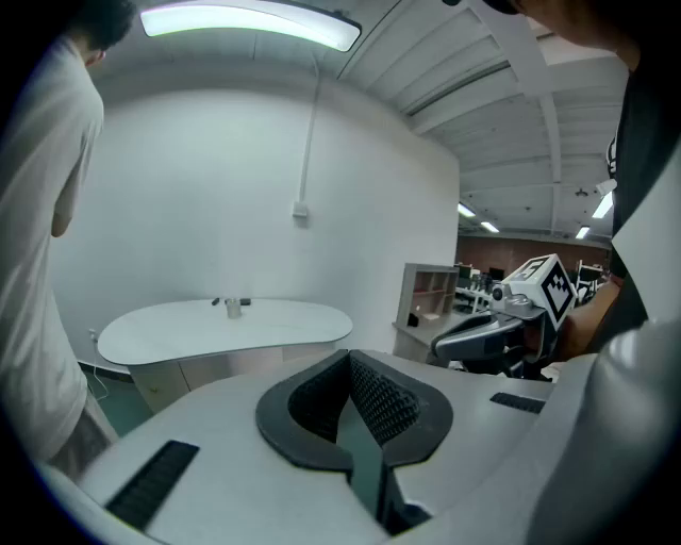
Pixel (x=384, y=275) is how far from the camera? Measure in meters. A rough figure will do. 1.4m
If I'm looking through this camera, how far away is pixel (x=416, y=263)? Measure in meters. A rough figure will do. 1.4m
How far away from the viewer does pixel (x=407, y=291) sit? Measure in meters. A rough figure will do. 1.4m
